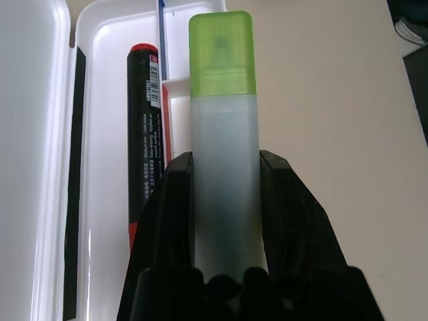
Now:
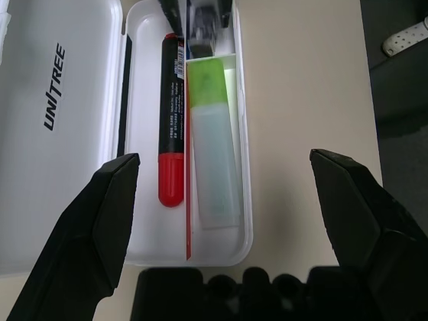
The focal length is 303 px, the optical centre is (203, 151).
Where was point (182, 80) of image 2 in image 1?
[158, 110]
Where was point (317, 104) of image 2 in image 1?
[346, 138]
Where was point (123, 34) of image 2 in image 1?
[72, 47]
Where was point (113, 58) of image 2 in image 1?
[58, 80]
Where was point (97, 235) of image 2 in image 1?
on the gripper
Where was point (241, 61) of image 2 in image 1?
hidden
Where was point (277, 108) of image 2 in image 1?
[292, 146]
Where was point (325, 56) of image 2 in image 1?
[348, 73]
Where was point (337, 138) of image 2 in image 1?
[379, 186]
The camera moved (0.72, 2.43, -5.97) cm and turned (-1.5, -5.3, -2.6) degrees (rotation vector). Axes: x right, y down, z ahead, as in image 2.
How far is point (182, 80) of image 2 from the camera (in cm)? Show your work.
Match in image 1: (158, 110)
Lens distortion: small
Without the rotation = (158, 110) rotated by (1.5, 5.3, 2.6) degrees = (188, 101)
Shift in y = 101 − 80 = 21 px
Pixels from centre = 101 − 151 = -50 px
Depth = (focal length × move down − pixels from centre × move ahead) ÷ shift = (303 × 2.43 − (-50) × (-5.97)) ÷ 21 = (736.29 − 298.5) ÷ 21 = 437.79 ÷ 21 = 20.8 cm
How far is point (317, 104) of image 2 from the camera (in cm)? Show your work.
Match in image 1: (346, 138)
Lens distortion: small
Without the rotation = (346, 138) rotated by (1.5, 5.3, 2.6) degrees = (383, 137)
Shift in x = 383 − 317 = 66 px
Pixels from centre = 383 − 203 = 180 px
Depth = (focal length × move right − pixels from centre × move ahead) ÷ shift = (303 × 0.72 − 180 × (-5.97)) ÷ 66 = (218.16 − (-1074.6)) ÷ 66 = 1292.76 ÷ 66 = 19.6 cm
